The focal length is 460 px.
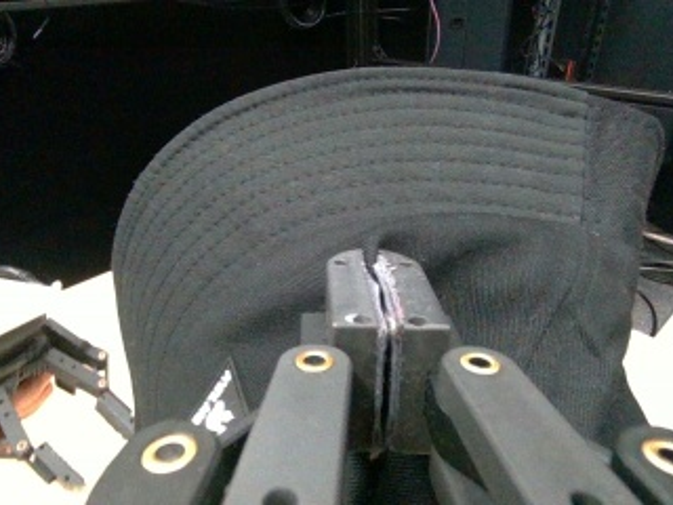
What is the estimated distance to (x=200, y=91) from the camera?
4.207ft

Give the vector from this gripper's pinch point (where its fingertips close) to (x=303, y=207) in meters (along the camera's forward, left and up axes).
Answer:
(0.011, 0.014, 0.019)

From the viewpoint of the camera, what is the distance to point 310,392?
63 mm

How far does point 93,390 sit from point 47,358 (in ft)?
0.132

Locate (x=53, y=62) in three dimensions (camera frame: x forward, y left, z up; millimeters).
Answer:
(1022, 649, 437)

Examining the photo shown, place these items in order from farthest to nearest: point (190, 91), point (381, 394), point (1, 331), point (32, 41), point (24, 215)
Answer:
point (190, 91) → point (24, 215) → point (32, 41) → point (1, 331) → point (381, 394)

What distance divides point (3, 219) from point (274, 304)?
1.249 meters

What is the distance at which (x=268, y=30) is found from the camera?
1.343m

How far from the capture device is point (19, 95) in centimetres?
100.5

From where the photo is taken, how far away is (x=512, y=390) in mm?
65

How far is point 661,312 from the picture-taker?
1558 mm

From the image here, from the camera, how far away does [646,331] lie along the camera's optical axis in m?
1.482

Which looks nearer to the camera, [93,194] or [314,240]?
[314,240]

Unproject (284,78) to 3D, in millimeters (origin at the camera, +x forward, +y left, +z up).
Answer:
(1449, 165, 553)

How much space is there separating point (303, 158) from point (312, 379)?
79 millimetres

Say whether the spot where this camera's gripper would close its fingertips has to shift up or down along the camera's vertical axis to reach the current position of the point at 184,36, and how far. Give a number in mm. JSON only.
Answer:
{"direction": "up", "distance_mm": 577}

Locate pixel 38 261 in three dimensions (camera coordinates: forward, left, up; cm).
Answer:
(116.9, 78.0, -2.5)

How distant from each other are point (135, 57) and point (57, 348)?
1022 millimetres

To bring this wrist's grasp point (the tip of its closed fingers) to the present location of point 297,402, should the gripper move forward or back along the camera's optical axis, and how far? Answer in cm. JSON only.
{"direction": "back", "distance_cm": 5.1}

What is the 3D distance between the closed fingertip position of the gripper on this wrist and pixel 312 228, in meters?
0.019

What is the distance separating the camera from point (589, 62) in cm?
174.4

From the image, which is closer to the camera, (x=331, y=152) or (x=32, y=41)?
(x=331, y=152)

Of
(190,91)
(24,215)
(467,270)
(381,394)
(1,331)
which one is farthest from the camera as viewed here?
(190,91)

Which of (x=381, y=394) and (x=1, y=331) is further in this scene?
(x=1, y=331)

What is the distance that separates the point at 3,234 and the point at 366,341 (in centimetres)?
130.1

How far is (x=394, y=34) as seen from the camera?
1.495 m

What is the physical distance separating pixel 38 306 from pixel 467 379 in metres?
0.318
